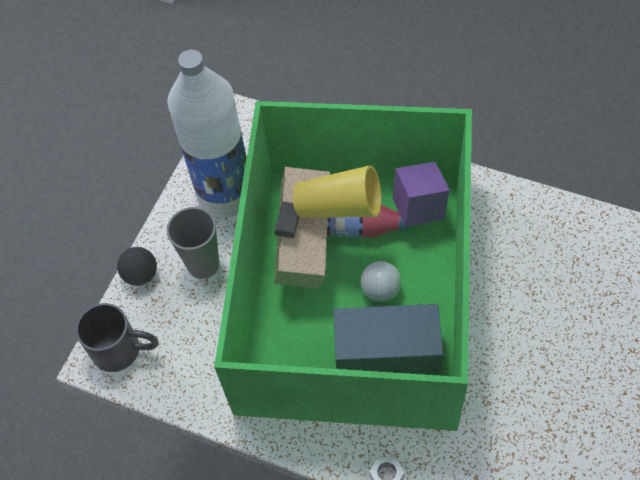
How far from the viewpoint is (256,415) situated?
4.143 feet

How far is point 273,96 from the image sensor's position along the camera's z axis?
2.31 meters

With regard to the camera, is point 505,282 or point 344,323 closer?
point 344,323

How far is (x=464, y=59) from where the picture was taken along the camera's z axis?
91.84 inches

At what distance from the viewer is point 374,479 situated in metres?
1.20

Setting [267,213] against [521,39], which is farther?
[521,39]

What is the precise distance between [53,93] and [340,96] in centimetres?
71.6

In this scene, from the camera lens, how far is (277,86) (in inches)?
91.44

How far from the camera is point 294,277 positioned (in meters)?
1.28

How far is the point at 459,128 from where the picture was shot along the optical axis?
132.1 cm

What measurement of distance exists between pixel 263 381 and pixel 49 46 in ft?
5.17

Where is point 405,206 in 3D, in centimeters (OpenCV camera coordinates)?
(12.0, -4.7, 132.6)

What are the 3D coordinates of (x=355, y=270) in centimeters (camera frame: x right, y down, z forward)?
(5.1, 4.4, 136.8)

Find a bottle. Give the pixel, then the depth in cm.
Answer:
(208, 135), 125.0 cm

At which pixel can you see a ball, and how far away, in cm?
(380,281), 129.7 cm

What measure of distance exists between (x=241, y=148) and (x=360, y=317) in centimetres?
29.5

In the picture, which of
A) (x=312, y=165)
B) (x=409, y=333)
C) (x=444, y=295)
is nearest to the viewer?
(x=409, y=333)

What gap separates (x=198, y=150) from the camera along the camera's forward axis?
1.28 meters

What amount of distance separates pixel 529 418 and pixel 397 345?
0.20 m
